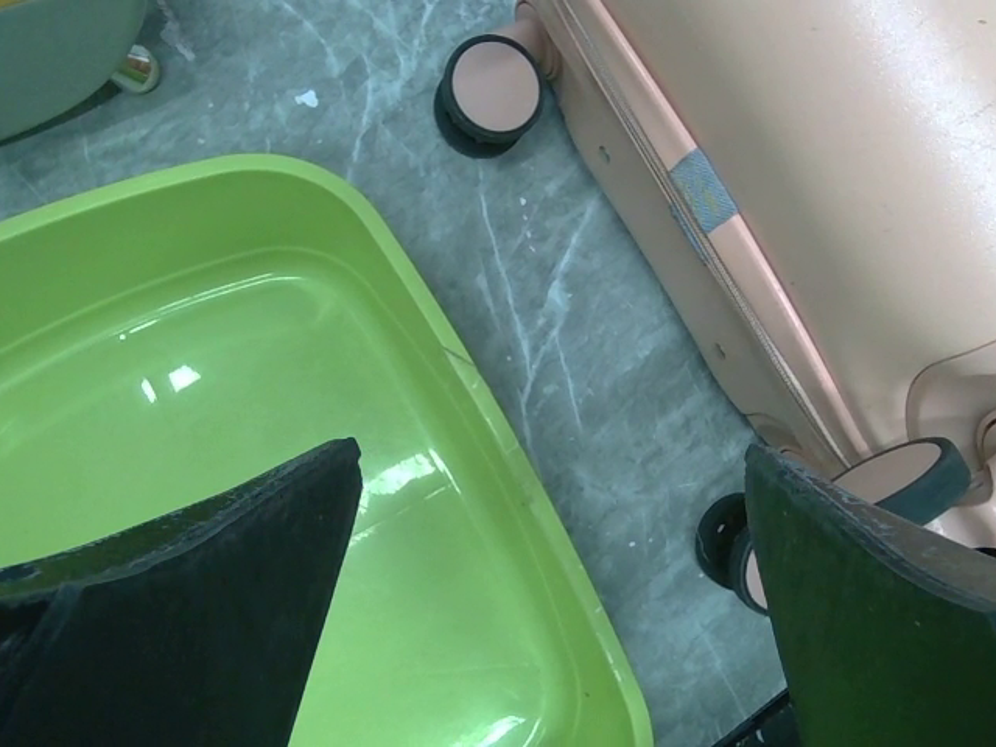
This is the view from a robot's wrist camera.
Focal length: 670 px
[request] From the camera's view, if a tape measure were pulled out from the wheel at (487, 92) to reach the gripper, which way would it extend, right or left?
[reply] right
[request] For a narrow frame that holds only half the photo, left or right, which half should go in so the luggage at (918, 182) is excluded?
[reply] left
[request] Which direction should the wheel be nudged, right or left, to bring it sideways toward the luggage in the picture?
[reply] right
[request] Someone ordered these by distance from the lens, farthest first: the wheel, then the luggage. Is that wrong or correct?
[reply] correct
